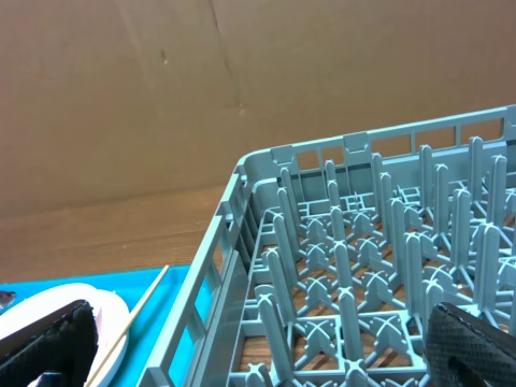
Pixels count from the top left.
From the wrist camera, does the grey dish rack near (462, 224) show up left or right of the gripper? right
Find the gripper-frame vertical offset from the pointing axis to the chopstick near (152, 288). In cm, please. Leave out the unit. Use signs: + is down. +17.9
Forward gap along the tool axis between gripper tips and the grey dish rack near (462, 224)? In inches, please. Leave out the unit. 7.6
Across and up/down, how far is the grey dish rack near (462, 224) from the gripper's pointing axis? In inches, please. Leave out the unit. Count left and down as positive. [-6.9, +3.1]
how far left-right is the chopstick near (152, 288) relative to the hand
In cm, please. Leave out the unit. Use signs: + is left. +11.8
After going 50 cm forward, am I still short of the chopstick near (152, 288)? no
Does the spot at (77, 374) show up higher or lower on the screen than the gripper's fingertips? lower
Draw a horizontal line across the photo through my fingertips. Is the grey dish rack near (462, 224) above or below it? above
